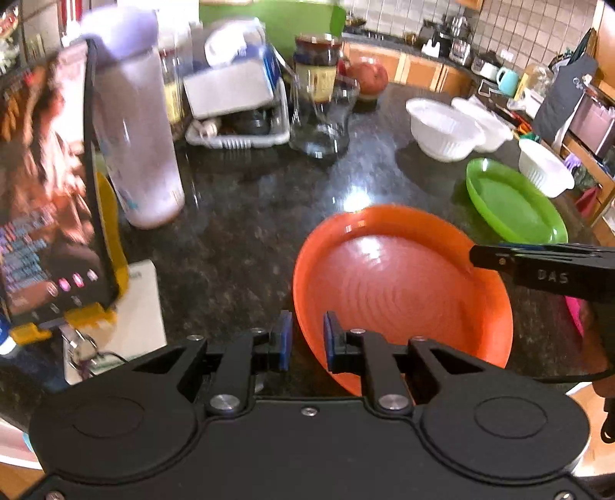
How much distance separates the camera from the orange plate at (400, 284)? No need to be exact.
22 centimeters.
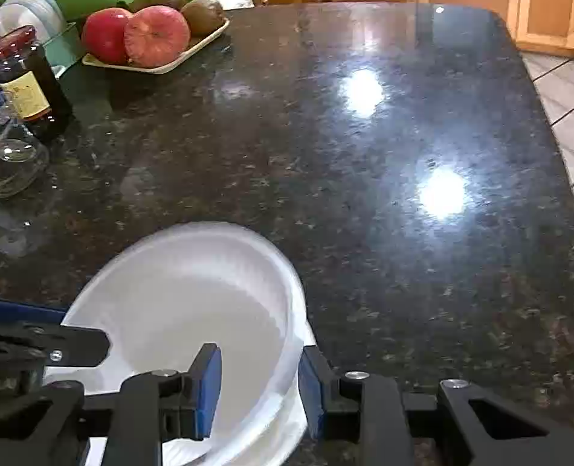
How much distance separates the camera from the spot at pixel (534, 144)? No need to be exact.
35 centimeters.
